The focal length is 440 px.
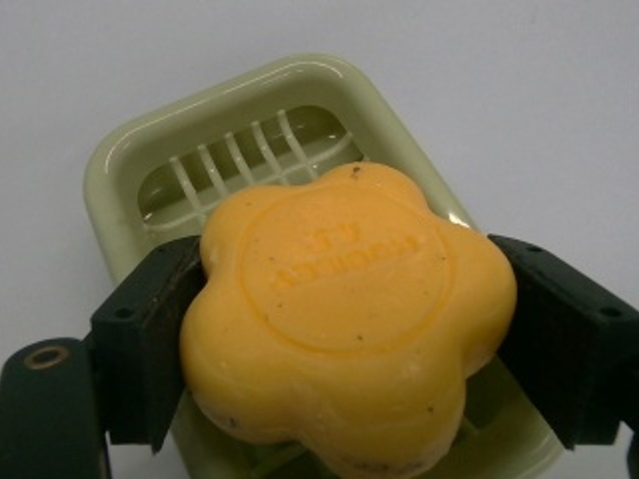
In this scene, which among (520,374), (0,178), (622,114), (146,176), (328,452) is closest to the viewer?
(328,452)

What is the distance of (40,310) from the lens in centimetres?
12.8

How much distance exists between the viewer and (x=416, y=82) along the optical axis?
16.4cm

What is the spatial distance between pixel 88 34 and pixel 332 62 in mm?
107

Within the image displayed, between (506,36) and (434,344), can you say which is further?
(506,36)

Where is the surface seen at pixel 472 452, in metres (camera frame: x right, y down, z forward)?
(0.033, 0.046, 0.096)

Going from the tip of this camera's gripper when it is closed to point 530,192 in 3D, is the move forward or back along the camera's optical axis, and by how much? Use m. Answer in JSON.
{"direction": "forward", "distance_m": 0.036}

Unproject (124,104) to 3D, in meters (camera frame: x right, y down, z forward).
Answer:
(-0.072, -0.050, 0.155)

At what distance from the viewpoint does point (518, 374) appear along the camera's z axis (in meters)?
0.085

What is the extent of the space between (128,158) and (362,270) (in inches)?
3.09

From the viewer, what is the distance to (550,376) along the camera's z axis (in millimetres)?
77

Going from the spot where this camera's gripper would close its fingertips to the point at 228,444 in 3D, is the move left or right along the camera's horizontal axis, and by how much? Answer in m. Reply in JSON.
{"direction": "left", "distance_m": 0.024}

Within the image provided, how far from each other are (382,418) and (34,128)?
157 mm

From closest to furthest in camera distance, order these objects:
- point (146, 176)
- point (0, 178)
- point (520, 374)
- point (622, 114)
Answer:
point (520, 374)
point (146, 176)
point (0, 178)
point (622, 114)

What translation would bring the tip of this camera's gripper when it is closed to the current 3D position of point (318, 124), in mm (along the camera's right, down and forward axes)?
(-4, -44, 23)

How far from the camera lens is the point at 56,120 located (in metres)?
0.152

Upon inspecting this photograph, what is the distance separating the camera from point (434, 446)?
63mm

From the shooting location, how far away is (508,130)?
0.159 m

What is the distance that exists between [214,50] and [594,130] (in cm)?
14.3

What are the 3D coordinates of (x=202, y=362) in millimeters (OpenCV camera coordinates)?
(-18, 19, 66)

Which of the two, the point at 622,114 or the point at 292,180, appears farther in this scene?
the point at 622,114

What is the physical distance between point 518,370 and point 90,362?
7.6 cm

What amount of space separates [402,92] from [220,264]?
117 mm

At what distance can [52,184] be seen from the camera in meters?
0.143

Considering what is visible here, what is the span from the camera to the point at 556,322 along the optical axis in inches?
2.93

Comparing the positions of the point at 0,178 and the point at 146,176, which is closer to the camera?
the point at 146,176

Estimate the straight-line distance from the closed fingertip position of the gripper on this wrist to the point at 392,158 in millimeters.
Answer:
34
